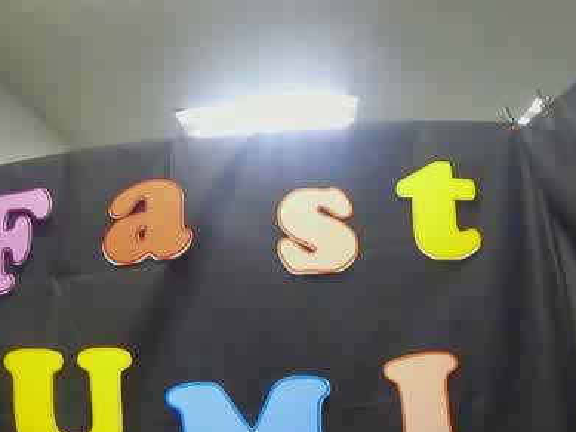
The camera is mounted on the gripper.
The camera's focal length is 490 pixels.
Need depth of the surface at column 279, row 194 from the camera. Use m. No need to be exact. Just the number.
Answer:
1.11
Estimate the true distance between the surface at column 48, row 92 and the surface at column 279, row 194. Use m. No need to be exact. Just the number.
Answer:
2.36
Is the surface at column 48, row 92 nearer the camera than the surface at column 443, row 349, or is it the reverse?
Answer:
surface at column 443, row 349
dist the surface at column 443, row 349 to the surface at column 168, row 159, in m? No need to be exact. Just the number.
Answer:
0.84
Quick one: the surface at column 350, row 379 or the surface at column 168, row 159, which is farther out from the camera?
Answer:
surface at column 168, row 159
Tell me if the surface at column 221, row 102 is beyond 5 meters from the camera. Reply YES or NO.
Answer:
NO
Range to the surface at column 280, row 238, in m? No need to be exact. Just the number.
Answer:
1.04
